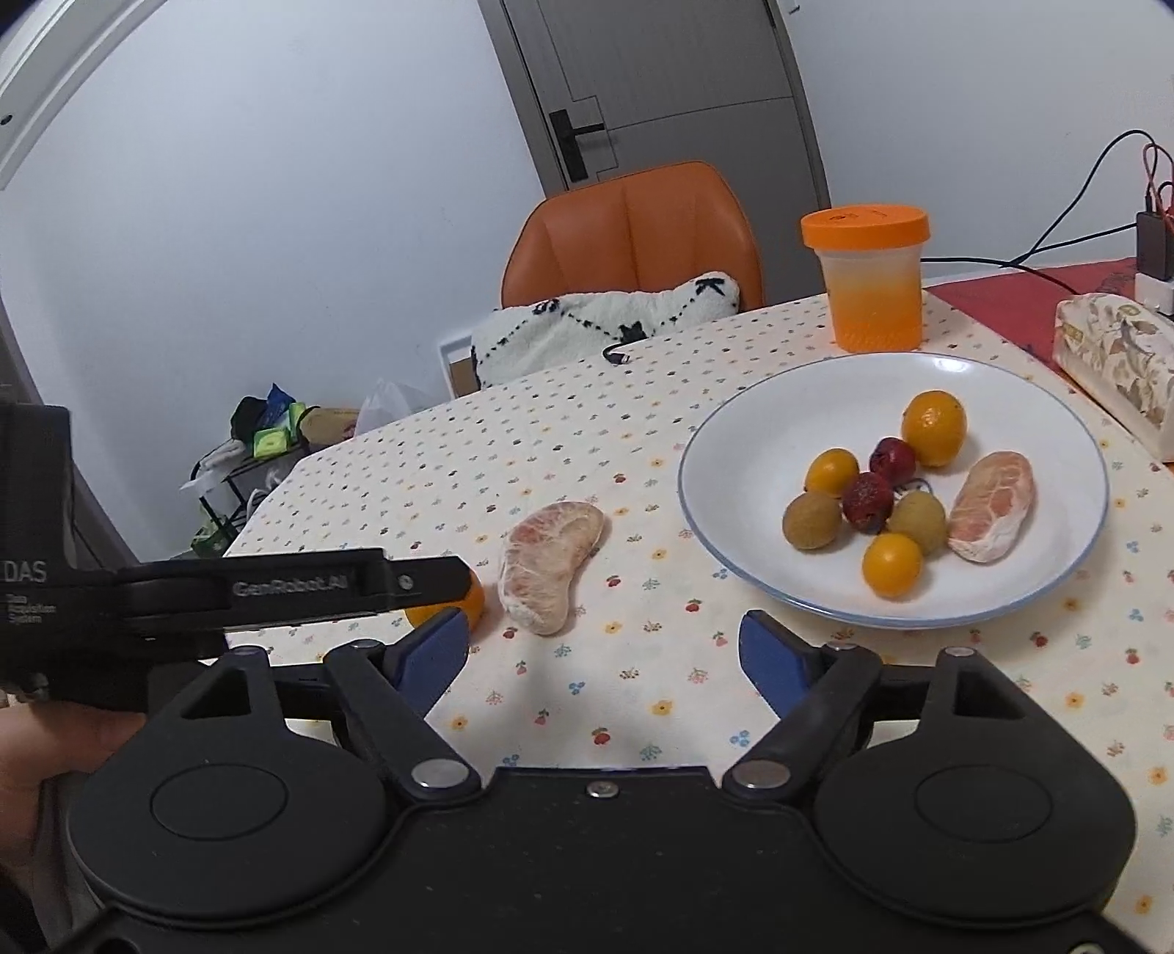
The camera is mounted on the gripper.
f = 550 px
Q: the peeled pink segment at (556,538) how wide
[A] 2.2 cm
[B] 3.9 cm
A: B
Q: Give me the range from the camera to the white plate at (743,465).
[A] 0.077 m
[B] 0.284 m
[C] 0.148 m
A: B
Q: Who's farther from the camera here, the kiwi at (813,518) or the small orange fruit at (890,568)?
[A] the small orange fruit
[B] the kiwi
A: B
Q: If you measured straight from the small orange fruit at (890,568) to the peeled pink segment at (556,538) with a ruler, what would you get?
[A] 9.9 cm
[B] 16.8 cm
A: B
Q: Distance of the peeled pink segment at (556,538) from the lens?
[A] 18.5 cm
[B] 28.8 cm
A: B
